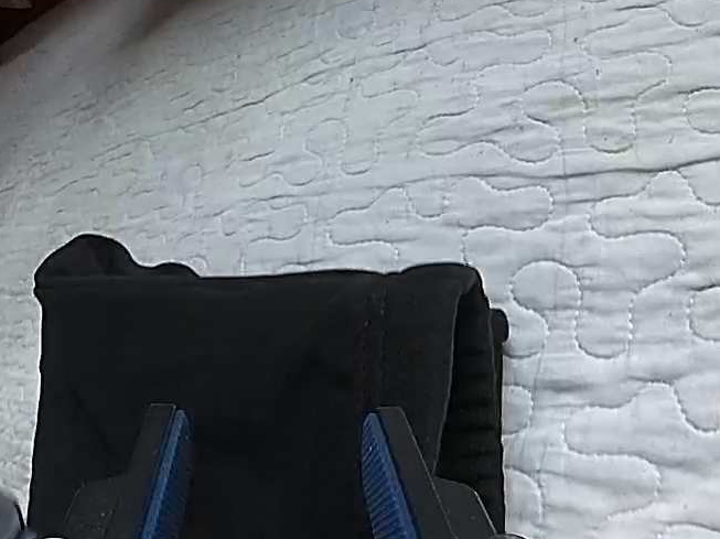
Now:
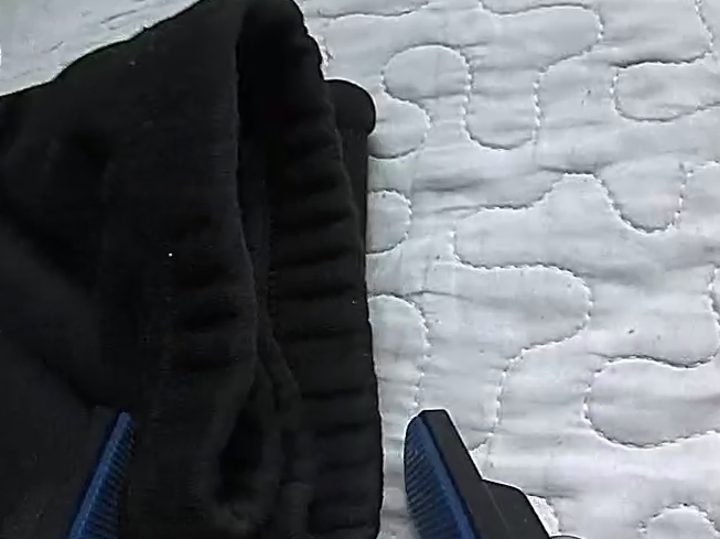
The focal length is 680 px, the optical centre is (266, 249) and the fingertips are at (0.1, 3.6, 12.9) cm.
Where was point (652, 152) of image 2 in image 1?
[713, 368]
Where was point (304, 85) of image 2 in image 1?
[477, 332]
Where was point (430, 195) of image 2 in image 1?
[548, 393]
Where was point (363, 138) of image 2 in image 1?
[502, 348]
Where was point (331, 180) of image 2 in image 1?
[486, 400]
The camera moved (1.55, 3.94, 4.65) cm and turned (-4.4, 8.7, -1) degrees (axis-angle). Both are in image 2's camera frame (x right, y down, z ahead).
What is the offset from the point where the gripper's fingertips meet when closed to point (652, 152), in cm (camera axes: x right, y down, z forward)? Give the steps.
Match in image 1: (713, 368)
Lens distortion: too large to triangulate
Depth by eye: about 11.7 cm
Right of the camera: about 7.6 cm
Down from the camera: about -1.9 cm
Offset = (right, down, depth) - fingertips = (7.6, -1.9, 11.7) - (0.1, 3.6, 12.9) = (7.5, -5.5, -1.2) cm
Is that point where the fingertips would close? no
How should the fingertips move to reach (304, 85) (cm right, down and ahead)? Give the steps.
Match in image 1: (477, 332)
Lens distortion: small
With the camera's turn undone = (477, 332) rotated by (4.4, -8.7, 1) degrees = (366, 280)
Parallax in y = 280 - 85 = 195 px
Pixels from centre = 280 - 249 = 31 px
Depth = (focal length * move down - pixels from centre * move ahead) / parallax = (680 * 3.94 - 31 * 4.65) / 195 = (2679.2 - 144.15) / 195 = 2535.05 / 195 = 13.0 cm
Right of the camera = (x - centre x) * depth / focal length = (304 - 266) * 13.0 / 680 = 0.7 cm
Down from the camera = (y - centre y) * depth / focal length = (85 - 249) * 13.0 / 680 = -3.1 cm
Offset = (right, down, depth) - fingertips = (0.7, -3.1, 13.0) - (0.1, 3.6, 12.9) = (0.6, -6.7, 0.1) cm
Is that point where the fingertips would close? no
